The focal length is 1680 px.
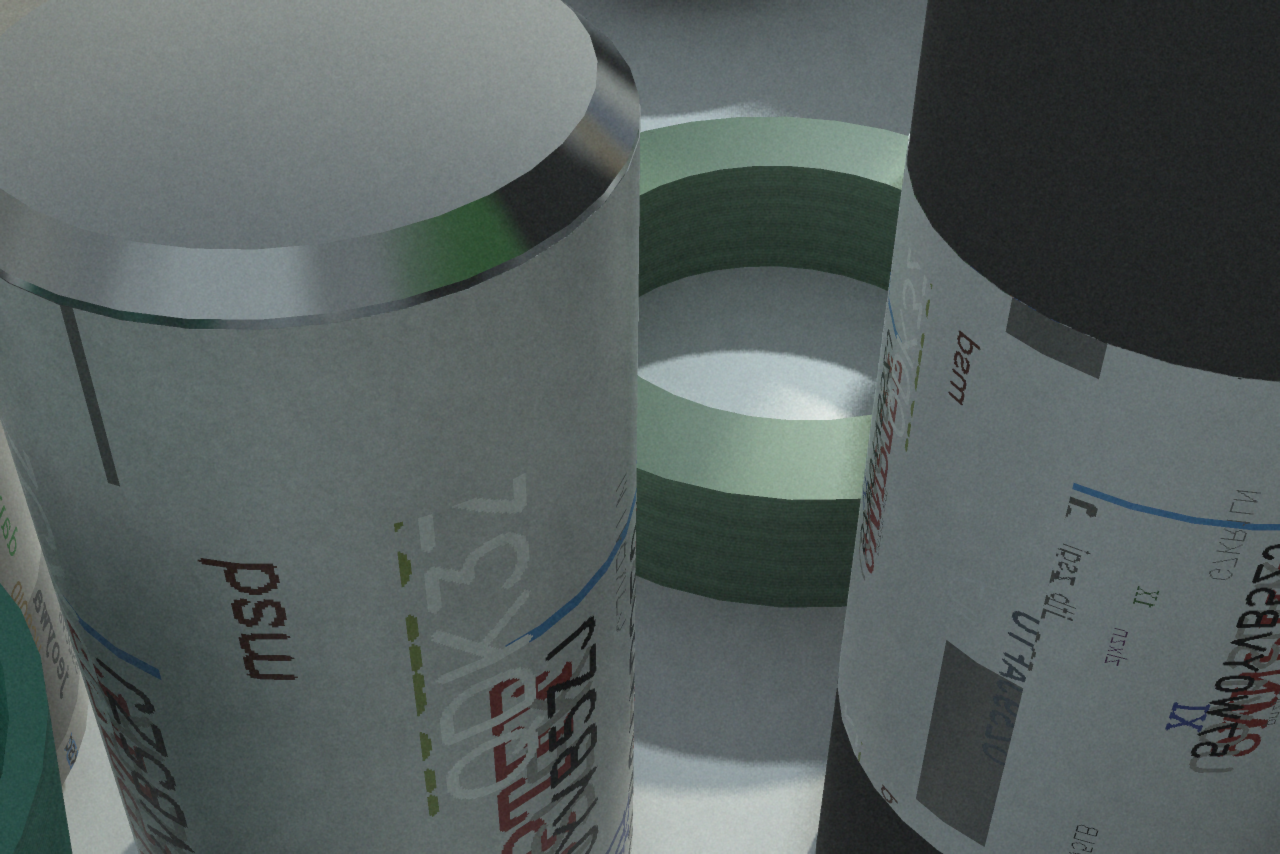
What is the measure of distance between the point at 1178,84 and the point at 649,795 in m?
0.149

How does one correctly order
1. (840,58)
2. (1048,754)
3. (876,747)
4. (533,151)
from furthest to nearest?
(840,58), (876,747), (1048,754), (533,151)

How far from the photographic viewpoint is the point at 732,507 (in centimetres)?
25.8

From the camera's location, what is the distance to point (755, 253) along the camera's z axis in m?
0.340

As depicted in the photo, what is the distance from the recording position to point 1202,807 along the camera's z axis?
0.170m

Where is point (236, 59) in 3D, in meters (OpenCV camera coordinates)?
(-0.038, -0.034, 0.157)

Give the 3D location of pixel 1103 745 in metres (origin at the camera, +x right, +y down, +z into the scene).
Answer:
(0.046, 0.031, 0.165)

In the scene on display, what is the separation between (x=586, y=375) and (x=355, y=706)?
0.041m

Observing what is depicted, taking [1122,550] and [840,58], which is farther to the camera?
[840,58]

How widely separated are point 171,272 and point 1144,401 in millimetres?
80

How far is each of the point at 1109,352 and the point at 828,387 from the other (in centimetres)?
17.6

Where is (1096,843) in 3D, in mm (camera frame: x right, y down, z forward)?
(48, 44, 175)

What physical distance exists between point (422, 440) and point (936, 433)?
0.049m

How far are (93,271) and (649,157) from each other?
0.664ft

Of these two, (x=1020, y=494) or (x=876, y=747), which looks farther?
(x=876, y=747)

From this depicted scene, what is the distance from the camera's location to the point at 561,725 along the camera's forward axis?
185 millimetres

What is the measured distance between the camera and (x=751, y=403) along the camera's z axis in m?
0.309

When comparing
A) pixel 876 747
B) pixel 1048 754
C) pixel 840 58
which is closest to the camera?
pixel 1048 754

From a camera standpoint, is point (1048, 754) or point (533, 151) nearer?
point (533, 151)

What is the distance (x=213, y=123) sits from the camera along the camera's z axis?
0.148 metres

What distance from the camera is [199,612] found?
0.157 m

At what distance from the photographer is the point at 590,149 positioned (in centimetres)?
14.9

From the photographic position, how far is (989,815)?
0.179 meters
